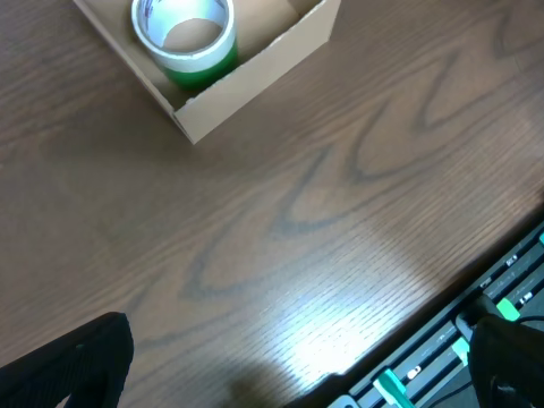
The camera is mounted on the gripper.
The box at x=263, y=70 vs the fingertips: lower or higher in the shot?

Higher

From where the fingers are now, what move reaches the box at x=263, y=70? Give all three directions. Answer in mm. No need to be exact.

Left: 33 mm; up: 33 mm; forward: 300 mm

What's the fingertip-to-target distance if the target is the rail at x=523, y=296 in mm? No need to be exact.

377 mm

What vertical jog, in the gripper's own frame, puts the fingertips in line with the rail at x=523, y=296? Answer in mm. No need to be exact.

Down: 182 mm

